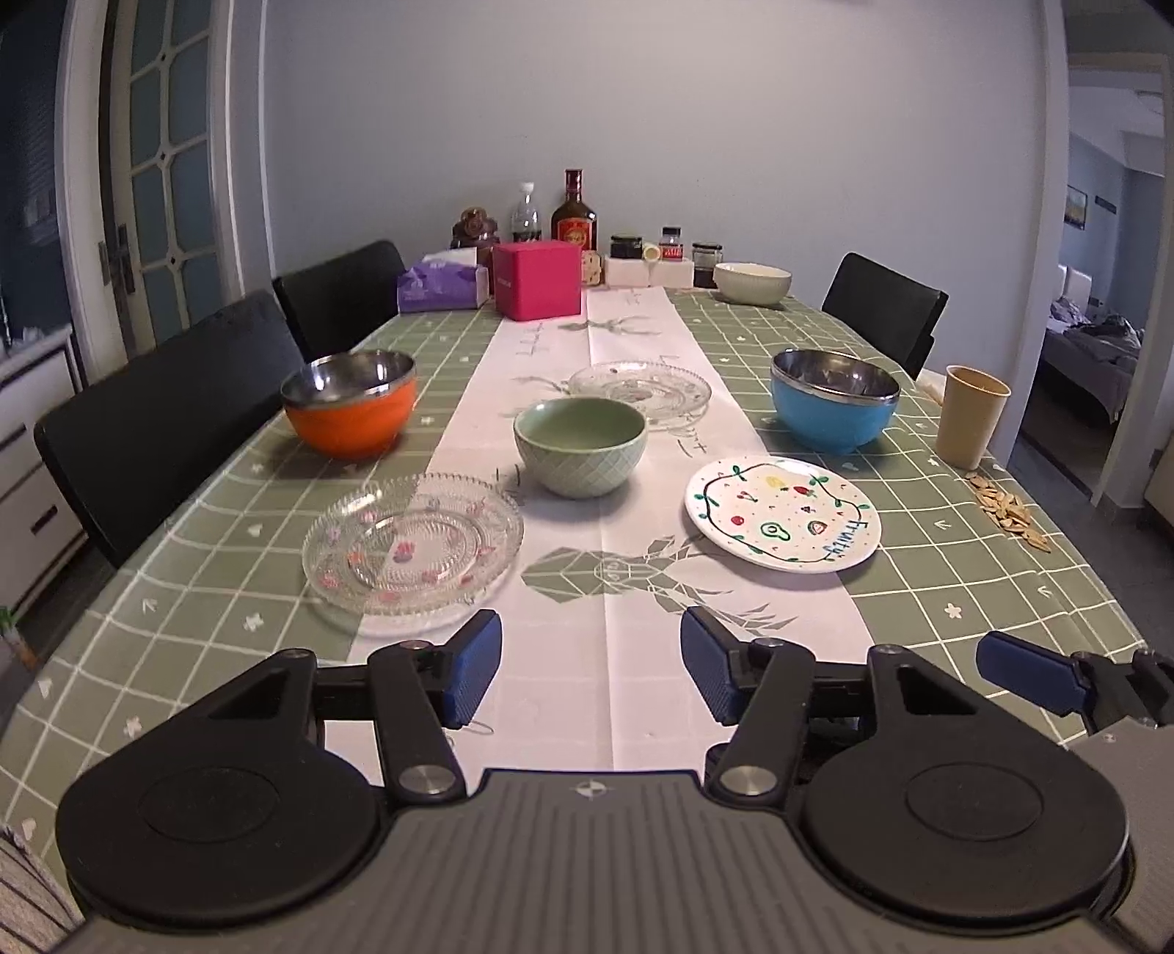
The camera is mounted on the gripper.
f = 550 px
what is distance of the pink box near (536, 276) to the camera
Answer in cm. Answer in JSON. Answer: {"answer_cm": 80.1}
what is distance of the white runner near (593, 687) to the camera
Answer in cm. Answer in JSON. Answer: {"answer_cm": 25.9}
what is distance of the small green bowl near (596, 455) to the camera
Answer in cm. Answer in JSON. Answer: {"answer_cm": 35.6}
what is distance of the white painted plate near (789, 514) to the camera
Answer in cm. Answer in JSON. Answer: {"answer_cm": 37.6}
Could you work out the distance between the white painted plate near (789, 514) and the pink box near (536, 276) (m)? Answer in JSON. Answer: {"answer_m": 0.593}
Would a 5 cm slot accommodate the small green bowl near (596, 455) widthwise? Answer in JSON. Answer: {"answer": false}
